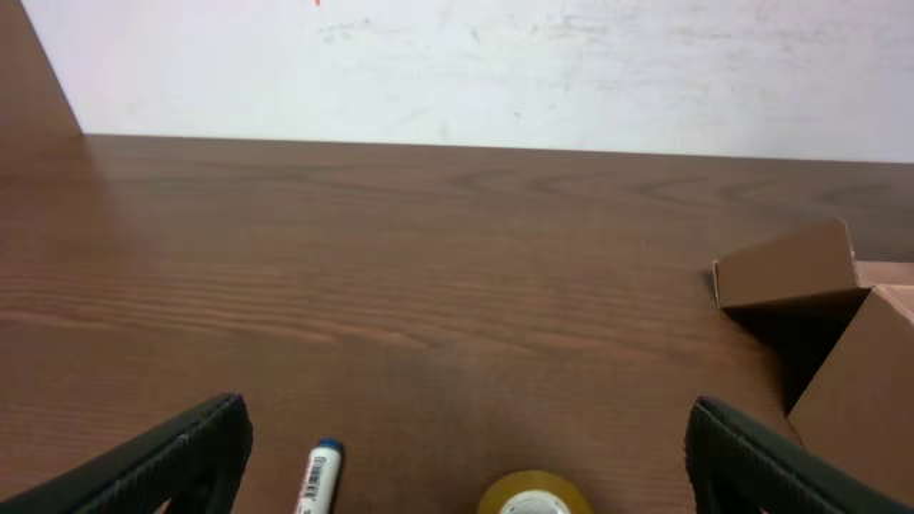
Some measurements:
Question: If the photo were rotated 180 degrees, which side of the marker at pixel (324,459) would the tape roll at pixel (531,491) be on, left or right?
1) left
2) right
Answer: 1) left

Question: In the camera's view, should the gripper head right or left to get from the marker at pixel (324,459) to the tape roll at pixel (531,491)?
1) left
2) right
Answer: 2) right

